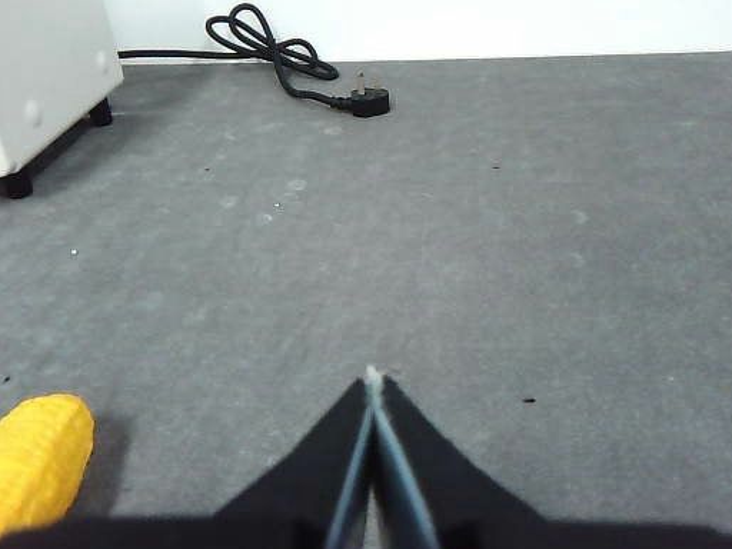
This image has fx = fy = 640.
Query: Depth-wise, the point at (602,498) or the point at (626,226): which comes first?
A) the point at (626,226) B) the point at (602,498)
Result: B) the point at (602,498)
Query: Which one is more in the foreground, the point at (714,339) or the point at (431,189)?
A) the point at (431,189) B) the point at (714,339)
Result: B) the point at (714,339)
Query: Is the point at (472,433) or is the point at (338,73) the farther one from the camera?
A) the point at (472,433) B) the point at (338,73)
Result: B) the point at (338,73)
Query: Between the point at (23,279) and the point at (472,433), how far is it?
A) 193 millimetres B) 280 millimetres
Result: B) 280 millimetres
Query: Range to the point at (23,279)?
A) 387 millimetres B) 186 millimetres C) 89 millimetres D) 806 millimetres
Result: A) 387 millimetres
Query: If I drew a straight line from the point at (626,226) to the point at (602,498), how long would it be?
A) 54 millimetres B) 420 millimetres C) 107 millimetres D) 212 millimetres
Result: D) 212 millimetres
